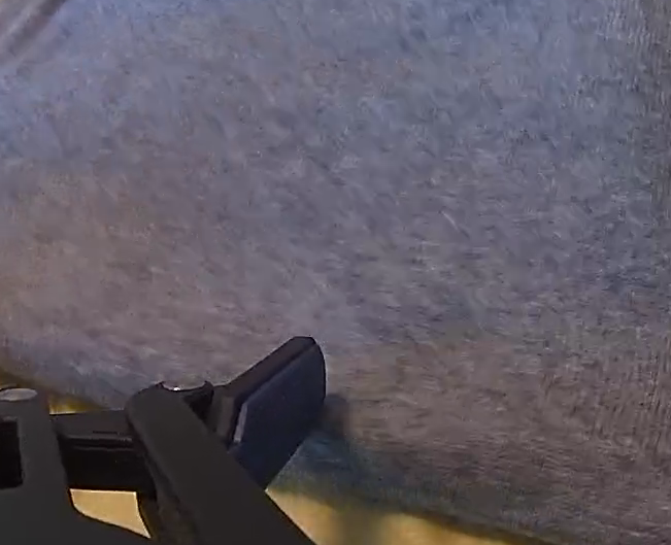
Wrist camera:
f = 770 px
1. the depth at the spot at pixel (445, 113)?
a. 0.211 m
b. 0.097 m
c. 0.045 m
a
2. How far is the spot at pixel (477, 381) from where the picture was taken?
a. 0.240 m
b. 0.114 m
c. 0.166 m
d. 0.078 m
c
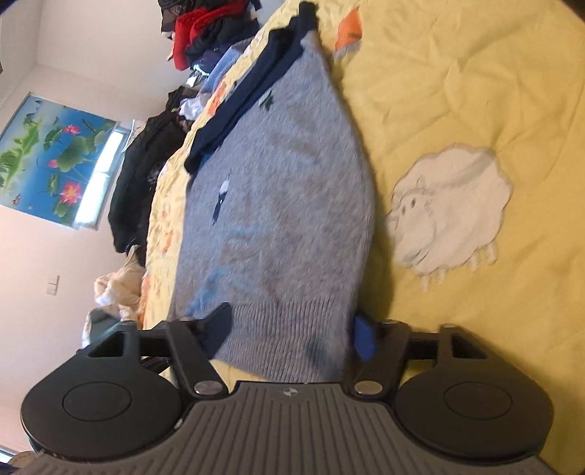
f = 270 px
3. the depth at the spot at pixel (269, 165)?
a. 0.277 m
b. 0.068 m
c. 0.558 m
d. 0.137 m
a
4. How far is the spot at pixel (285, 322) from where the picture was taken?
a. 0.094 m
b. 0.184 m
b
